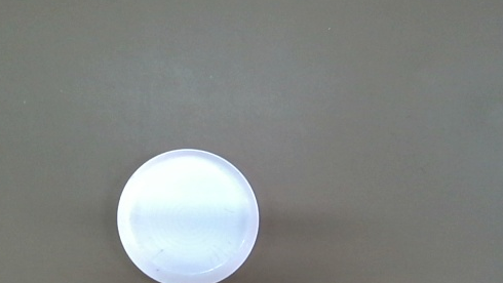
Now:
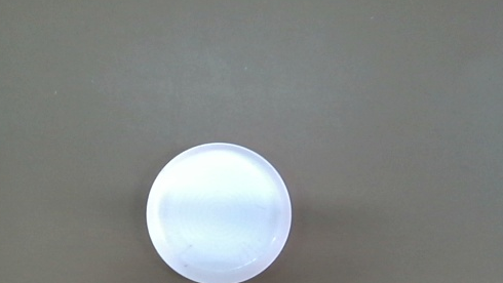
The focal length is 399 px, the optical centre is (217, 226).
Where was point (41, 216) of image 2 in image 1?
[12, 225]
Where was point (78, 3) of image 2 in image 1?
[45, 15]
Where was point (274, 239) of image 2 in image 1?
[243, 241]
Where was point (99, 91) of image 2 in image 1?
[67, 101]
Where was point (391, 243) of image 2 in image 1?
[356, 242]
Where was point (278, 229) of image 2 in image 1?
[247, 231]
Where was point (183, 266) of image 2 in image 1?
[155, 270]
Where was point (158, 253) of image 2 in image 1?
[130, 259]
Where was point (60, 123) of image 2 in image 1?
[29, 133]
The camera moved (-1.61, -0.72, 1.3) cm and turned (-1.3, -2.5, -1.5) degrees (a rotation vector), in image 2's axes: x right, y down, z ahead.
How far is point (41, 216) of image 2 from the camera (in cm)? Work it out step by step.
Match in image 1: (12, 225)
Lens distortion: small
Without the rotation = (12, 225) rotated by (1.3, 2.5, 1.5) degrees = (34, 211)
Shift in x = 34 - 41 = -7 px, too small to triangulate
Depth ≈ 53.1 cm
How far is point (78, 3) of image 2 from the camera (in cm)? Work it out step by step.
Match in image 1: (45, 15)
Lens distortion: small
Without the rotation = (45, 15) rotated by (1.3, 2.5, 1.5) degrees = (69, 3)
Shift in x = 69 - 78 = -9 px, too small to triangulate
Depth ≈ 47.5 cm
